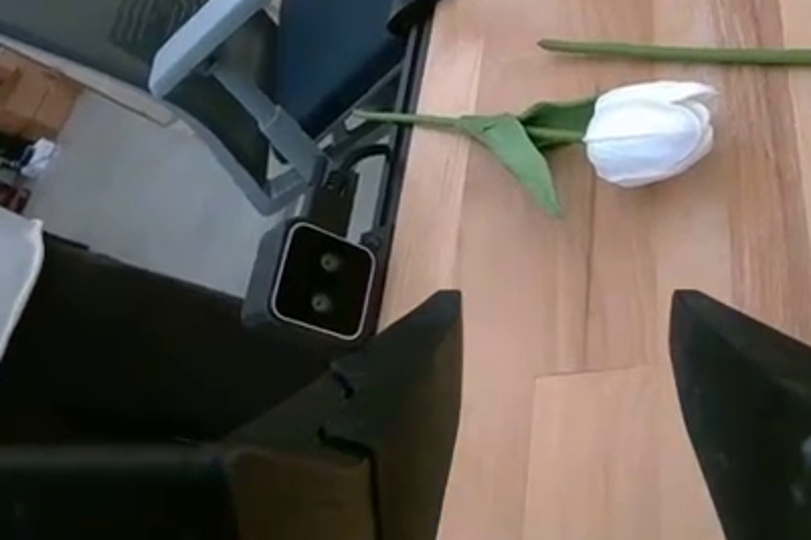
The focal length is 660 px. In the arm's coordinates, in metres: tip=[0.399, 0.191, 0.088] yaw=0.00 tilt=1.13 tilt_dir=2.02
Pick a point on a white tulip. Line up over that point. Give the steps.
White tulip: at (654, 132)
Going straight down, the gripper lands at: (777, 427)
Error right in the image: about -0.006 m
Error up in the image: about 0.080 m
Image right, in the arm's axes = (cos(yaw), sin(yaw)) = (cos(0.00), sin(0.00)) = (1.000, 0.000)
Image up, in the arm's axes = (-sin(yaw), cos(yaw)) = (0.000, 1.000)
Move = error right * image right + error up * image up = -0.006 * (1.000, 0.000) + 0.080 * (0.000, 1.000) = (-0.006, 0.080) m
New position = tip + move = (0.399, 0.191) + (-0.006, 0.080) = (0.393, 0.271) m
Distance to move = sqrt((-0.006)^2 + 0.080^2) = 0.080 m
Lined up before the move (within 0.02 m)? 0.080 >= 0.02, so no
